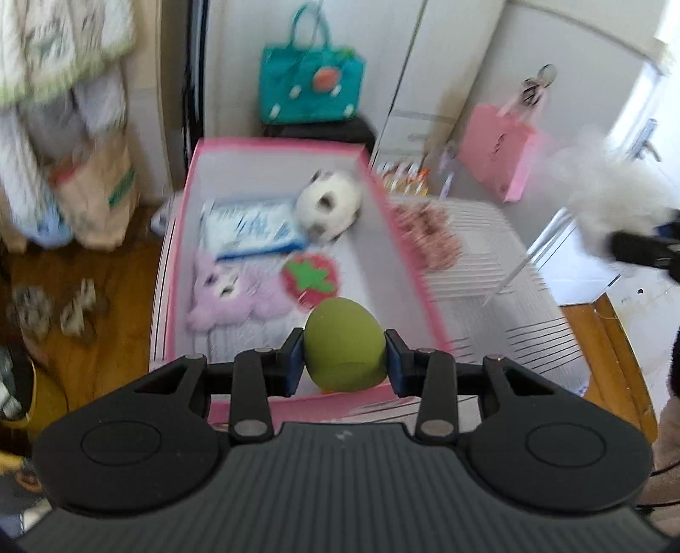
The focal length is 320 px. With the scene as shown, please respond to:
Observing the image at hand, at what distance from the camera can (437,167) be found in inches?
51.75

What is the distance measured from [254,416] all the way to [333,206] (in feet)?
1.00

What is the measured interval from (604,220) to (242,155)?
35.5cm

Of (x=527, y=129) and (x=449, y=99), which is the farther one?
(x=449, y=99)

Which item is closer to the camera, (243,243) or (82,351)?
(243,243)

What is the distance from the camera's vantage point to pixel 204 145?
322mm

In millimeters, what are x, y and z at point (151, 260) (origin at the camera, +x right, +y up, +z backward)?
(-732, 10, -1062)

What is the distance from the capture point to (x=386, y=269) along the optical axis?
327mm

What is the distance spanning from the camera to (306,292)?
0.32 m

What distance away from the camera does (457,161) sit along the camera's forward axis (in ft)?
4.05

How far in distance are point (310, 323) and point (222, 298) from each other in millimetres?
170

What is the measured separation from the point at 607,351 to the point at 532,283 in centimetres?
145.9

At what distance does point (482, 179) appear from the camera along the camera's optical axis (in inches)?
41.15

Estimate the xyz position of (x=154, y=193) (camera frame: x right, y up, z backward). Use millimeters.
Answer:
(-815, 298, -1179)

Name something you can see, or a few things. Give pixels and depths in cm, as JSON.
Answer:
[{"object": "pink box", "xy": [407, 251], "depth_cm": 28.6}, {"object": "black suitcase", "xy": [322, 127], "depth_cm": 89.4}, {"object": "black-and-white plush ball", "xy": [328, 205], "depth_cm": 35.2}, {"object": "teal handbag", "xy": [312, 83], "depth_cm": 78.1}, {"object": "olive-green egg-shaped sponge", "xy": [345, 346], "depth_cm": 12.7}, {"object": "lilac plush toy", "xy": [229, 293], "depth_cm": 28.7}]

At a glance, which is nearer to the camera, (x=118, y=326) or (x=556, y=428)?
(x=556, y=428)

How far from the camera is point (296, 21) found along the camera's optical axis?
74.4 cm

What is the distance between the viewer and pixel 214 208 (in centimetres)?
38.3
